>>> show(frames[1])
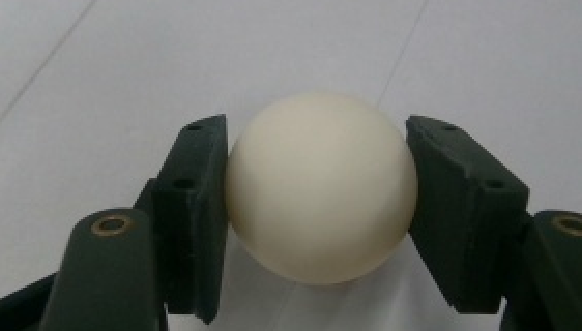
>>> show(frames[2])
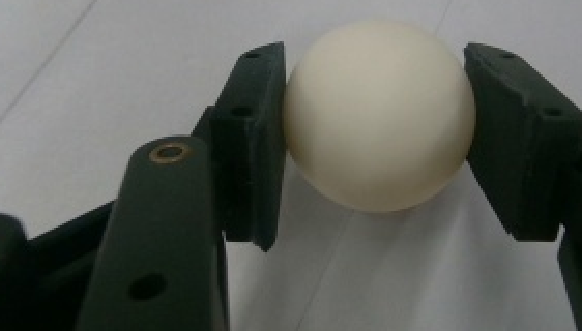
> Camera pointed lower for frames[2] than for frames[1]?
yes
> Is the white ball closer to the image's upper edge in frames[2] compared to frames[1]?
yes
